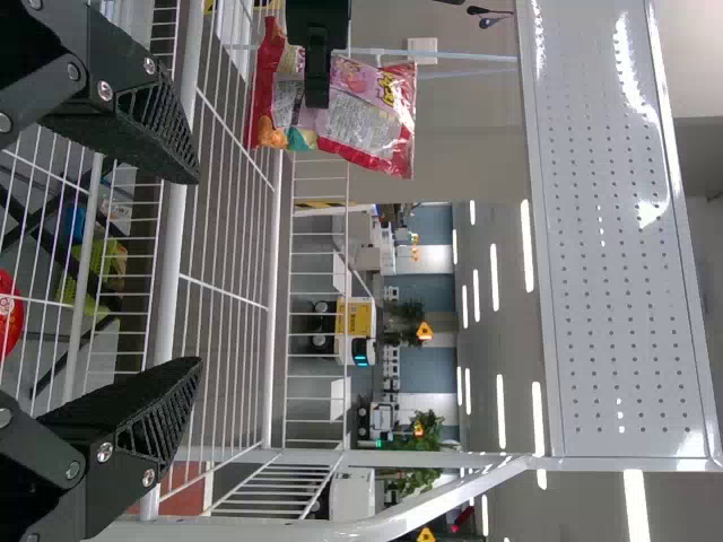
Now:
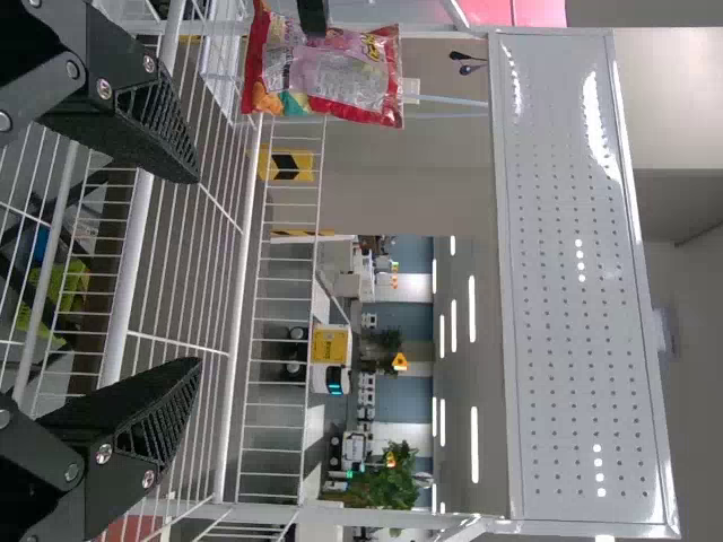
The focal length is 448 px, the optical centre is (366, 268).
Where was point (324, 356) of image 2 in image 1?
[349, 328]
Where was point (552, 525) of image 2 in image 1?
[594, 461]
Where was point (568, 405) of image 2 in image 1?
[608, 347]
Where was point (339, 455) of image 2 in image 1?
[367, 425]
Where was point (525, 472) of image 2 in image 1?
[565, 411]
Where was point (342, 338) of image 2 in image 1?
[366, 310]
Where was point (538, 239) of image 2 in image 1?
[572, 182]
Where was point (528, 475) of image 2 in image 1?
[567, 415]
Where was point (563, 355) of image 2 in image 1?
[601, 296]
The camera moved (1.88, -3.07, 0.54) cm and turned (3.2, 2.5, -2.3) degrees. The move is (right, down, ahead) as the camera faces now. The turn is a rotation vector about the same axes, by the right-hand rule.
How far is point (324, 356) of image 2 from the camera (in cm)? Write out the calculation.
Same point in image 1: (349, 328)
Lens distortion: small
Without the rotation = (349, 328) rotated by (-3.2, -2.5, 2.3) degrees = (326, 353)
Disparity in y = 353 − 356 = -3 px, too small to triangulate
Estimated depth ≈ 479.1 cm
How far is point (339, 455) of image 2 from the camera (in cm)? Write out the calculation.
Same point in image 1: (367, 425)
Lens distortion: small
Without the rotation = (367, 425) rotated by (-3.2, -2.5, 2.3) degrees = (340, 453)
Disparity in y = 453 − 455 = -2 px, too small to triangulate
Estimated depth ≈ 816.1 cm
